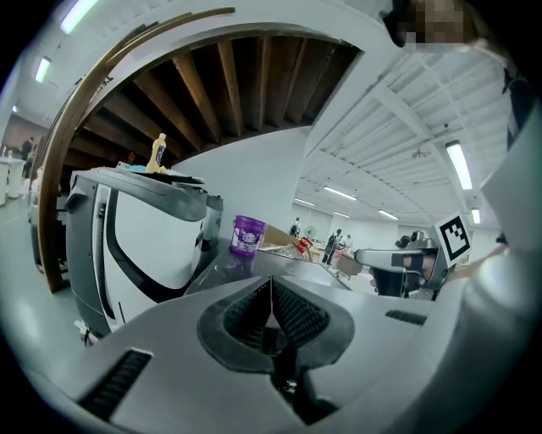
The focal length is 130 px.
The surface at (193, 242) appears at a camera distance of 50.6 cm.
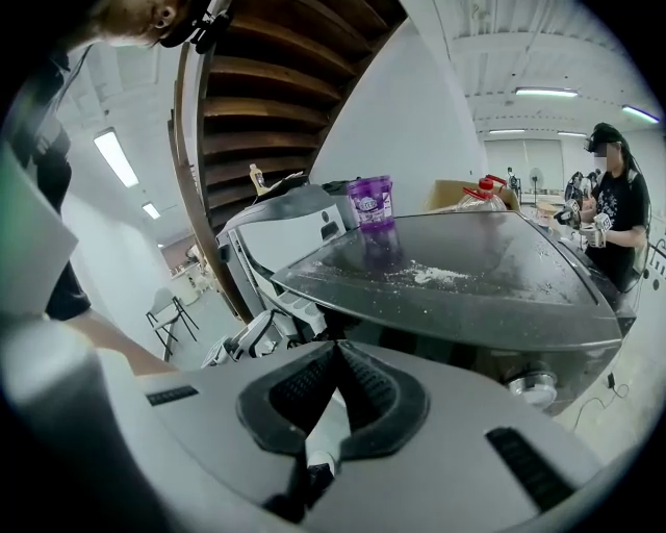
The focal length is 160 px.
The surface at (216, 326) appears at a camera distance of 182.2 cm.
